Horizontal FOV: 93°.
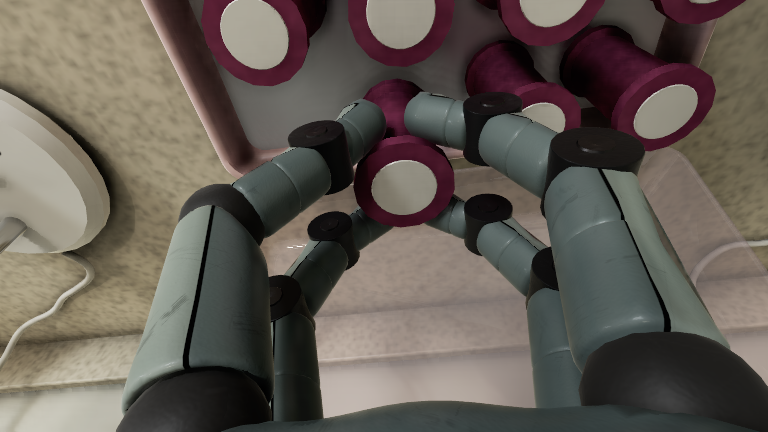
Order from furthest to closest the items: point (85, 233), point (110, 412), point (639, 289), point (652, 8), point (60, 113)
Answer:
point (110, 412), point (85, 233), point (60, 113), point (652, 8), point (639, 289)

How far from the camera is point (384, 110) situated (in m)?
0.142

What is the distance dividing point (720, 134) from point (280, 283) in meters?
0.301

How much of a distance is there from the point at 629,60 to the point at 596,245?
13.4 centimetres

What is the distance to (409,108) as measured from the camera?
0.378ft

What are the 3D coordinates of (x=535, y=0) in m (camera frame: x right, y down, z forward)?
(0.047, -0.067, 0.114)

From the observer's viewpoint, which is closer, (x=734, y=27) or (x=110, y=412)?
(x=734, y=27)

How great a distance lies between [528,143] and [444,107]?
31mm

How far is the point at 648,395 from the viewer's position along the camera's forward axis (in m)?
0.039

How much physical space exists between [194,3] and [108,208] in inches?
7.09

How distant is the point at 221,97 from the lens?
0.634 feet

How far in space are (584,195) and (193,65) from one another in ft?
0.585

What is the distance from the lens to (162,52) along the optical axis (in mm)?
208

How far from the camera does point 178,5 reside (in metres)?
0.164

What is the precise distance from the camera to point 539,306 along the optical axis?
0.094 metres

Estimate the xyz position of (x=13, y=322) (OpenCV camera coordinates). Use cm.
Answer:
(-38.0, 10.9, 37.6)

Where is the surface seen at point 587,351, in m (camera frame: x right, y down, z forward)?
(0.027, 0.018, 0.049)

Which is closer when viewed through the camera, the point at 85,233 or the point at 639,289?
the point at 639,289

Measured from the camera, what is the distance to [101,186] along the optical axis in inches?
10.00

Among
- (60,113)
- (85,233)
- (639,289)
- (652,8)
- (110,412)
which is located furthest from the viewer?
(110,412)

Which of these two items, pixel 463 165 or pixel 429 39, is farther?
pixel 463 165

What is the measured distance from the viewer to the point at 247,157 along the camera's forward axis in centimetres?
21.4

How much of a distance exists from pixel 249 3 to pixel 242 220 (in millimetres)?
75
